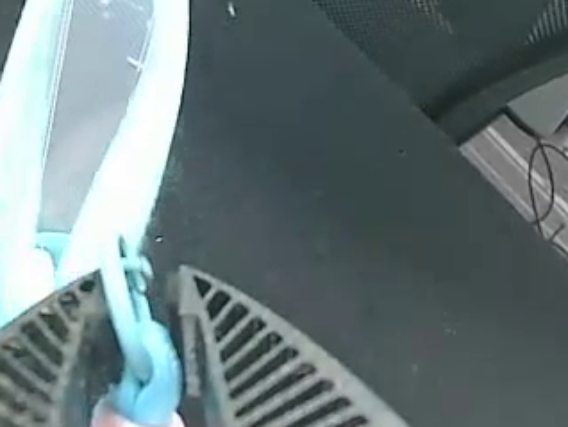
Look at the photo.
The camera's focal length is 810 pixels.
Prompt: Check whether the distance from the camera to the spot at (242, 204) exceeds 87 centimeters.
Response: No

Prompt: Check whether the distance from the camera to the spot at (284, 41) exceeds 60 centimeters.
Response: No

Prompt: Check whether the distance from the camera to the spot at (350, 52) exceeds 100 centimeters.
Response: No

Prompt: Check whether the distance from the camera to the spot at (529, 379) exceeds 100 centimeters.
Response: No

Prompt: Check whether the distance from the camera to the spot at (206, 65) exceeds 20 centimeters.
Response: Yes

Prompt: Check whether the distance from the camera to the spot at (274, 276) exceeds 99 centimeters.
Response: No

